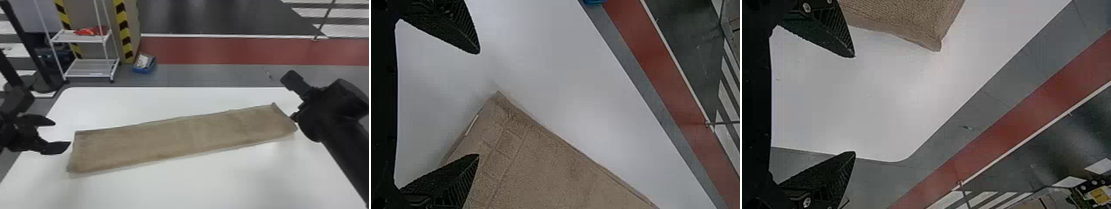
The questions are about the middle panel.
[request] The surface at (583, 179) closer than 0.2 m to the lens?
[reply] No.
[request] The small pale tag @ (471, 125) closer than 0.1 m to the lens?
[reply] No.
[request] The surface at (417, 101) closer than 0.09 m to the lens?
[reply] No.
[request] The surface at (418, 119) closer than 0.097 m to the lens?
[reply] No.
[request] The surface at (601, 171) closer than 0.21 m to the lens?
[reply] No.
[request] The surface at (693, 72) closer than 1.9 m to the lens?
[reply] No.
